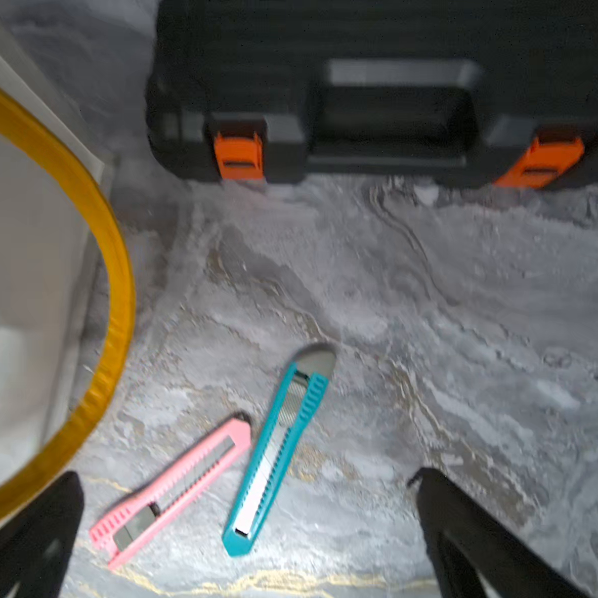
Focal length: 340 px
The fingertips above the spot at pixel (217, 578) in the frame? Yes.
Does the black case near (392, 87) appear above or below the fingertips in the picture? In the picture, the black case near (392, 87) is above the fingertips.
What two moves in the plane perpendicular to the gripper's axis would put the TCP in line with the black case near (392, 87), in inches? Shift 3.9 inches right and 4.2 inches up.
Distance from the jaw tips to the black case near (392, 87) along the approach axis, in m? 0.230 meters in the pointing direction.
